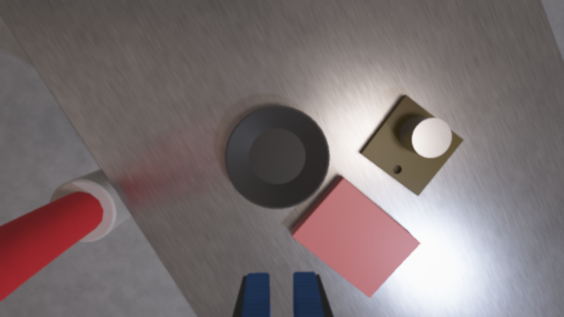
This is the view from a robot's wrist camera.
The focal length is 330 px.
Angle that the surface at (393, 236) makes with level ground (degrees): 0 degrees
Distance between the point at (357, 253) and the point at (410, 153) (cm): 16 centimeters
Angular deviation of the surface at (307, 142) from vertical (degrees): 61 degrees
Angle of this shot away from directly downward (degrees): 10 degrees
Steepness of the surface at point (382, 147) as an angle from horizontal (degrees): 0 degrees
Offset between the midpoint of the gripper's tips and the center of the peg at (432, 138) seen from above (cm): 20 centimeters
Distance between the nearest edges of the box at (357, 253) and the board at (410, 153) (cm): 4 centimeters
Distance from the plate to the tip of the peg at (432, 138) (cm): 4 centimeters
